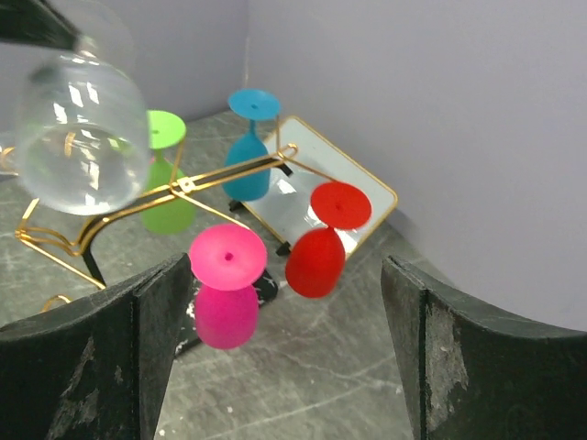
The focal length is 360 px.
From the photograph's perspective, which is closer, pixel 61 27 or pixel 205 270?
pixel 61 27

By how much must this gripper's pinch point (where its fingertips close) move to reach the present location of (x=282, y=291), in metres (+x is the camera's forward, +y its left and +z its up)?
(0.509, 0.029, -0.119)

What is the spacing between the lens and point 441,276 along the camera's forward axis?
737 mm

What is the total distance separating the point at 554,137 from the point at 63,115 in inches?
21.78

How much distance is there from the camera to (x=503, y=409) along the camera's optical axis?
0.223ft

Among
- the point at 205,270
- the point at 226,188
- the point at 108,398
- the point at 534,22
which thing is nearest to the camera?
the point at 108,398

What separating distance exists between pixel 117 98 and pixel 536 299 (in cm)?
67.5

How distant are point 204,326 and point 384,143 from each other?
0.490 metres

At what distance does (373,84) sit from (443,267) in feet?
1.278

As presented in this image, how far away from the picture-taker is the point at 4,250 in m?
0.622

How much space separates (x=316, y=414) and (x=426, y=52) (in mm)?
586

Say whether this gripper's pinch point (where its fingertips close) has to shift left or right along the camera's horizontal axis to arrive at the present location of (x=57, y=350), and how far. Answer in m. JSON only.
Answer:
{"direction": "left", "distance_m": 0.041}

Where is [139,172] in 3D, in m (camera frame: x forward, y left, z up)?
(0.207, 0.092, 0.026)

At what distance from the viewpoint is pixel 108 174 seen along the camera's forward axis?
0.200m

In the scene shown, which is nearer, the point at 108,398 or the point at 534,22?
the point at 108,398

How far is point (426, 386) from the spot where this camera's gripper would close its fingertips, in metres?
0.069

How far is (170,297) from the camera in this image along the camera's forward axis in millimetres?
123

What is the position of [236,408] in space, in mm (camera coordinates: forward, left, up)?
(525, 94, -280)

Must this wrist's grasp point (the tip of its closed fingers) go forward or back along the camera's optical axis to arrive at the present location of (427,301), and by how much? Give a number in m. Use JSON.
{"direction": "back", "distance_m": 0.049}

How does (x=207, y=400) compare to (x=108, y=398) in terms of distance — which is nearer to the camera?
(x=108, y=398)

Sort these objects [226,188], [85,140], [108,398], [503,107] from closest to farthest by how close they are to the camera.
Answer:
[108,398] → [85,140] → [503,107] → [226,188]

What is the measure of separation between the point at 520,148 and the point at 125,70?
761mm

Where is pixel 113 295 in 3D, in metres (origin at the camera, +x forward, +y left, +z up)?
(0.095, 0.049, -0.021)

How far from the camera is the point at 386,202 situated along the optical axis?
66.5 cm

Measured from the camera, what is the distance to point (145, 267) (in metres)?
0.645

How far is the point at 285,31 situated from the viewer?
31.32 inches

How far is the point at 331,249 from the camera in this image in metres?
0.477
